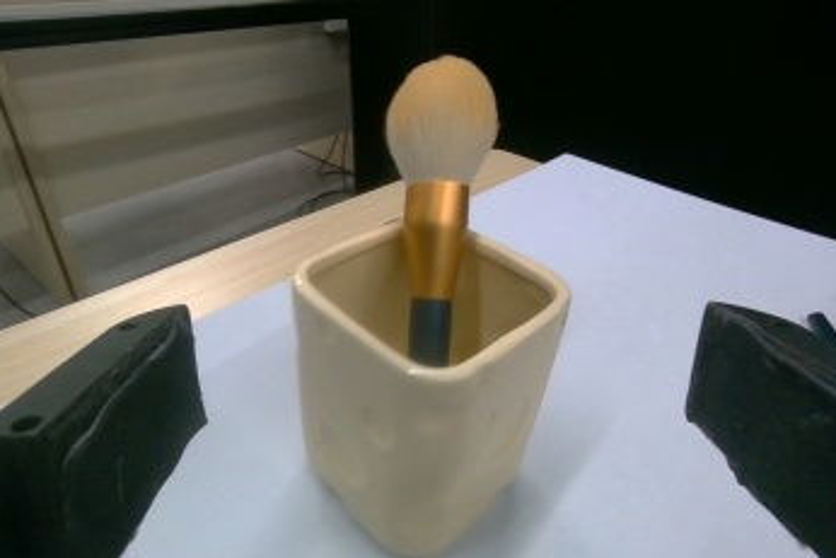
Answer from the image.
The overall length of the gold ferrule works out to 4.5 centimetres.
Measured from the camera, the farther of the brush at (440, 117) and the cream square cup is the brush.
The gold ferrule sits 20.1 centimetres from the camera.
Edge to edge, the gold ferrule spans 2.3 centimetres.
